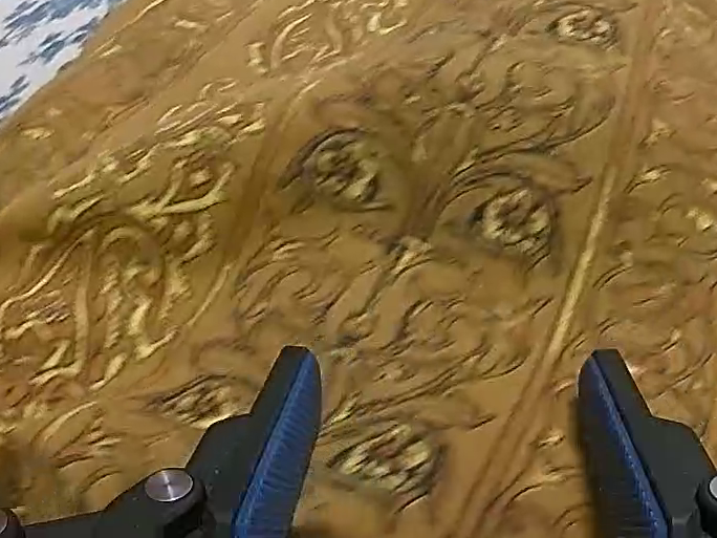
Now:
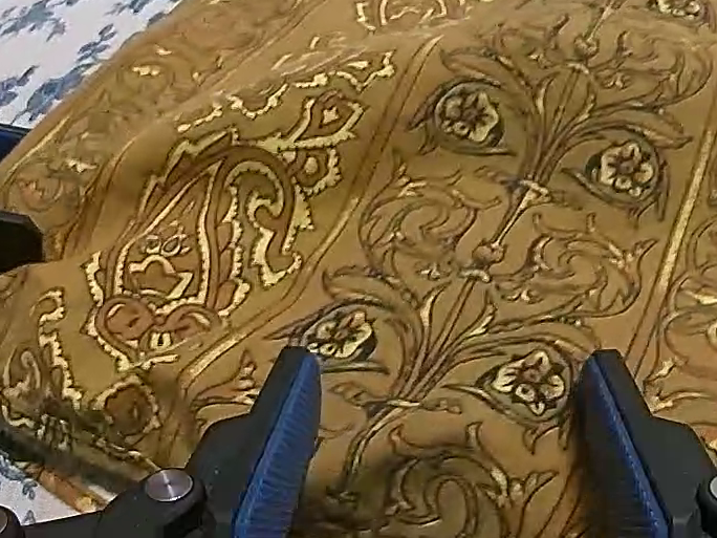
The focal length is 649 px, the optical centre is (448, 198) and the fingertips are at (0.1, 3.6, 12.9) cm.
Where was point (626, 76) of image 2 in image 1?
[515, 114]
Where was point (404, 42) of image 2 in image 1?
[281, 90]
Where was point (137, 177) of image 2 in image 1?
[20, 244]
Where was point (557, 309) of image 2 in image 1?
[428, 384]
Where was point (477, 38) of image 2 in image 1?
[354, 82]
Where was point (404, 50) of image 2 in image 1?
[277, 101]
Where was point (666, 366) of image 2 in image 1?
[553, 437]
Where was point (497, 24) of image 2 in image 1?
[378, 64]
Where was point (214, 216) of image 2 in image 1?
[92, 284]
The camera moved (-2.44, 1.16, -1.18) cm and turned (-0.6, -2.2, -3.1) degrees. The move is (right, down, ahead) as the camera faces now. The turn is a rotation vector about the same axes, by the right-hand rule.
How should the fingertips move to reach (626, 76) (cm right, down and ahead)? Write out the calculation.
In image 1: (515, 114)
Lens distortion: too large to triangulate
Depth by eye ≈ 16.7 cm
Right of the camera ≈ 4.8 cm
Down from the camera ≈ -3.3 cm
Offset = (right, down, depth) − fingertips = (4.8, -3.3, 16.7) − (0.1, 3.6, 12.9) = (4.7, -6.9, 3.8) cm
Would closing now pinch that exact spot? no
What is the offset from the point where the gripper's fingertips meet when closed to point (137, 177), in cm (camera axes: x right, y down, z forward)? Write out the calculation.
In image 1: (20, 244)
Lens distortion: too large to triangulate
Depth by eye ≈ 16.0 cm
Right of the camera ≈ -8.4 cm
Down from the camera ≈ -0.5 cm
Offset = (right, down, depth) − fingertips = (-8.4, -0.5, 16.0) − (0.1, 3.6, 12.9) = (-8.5, -4.1, 3.1) cm
Would closing now pinch that exact spot? no
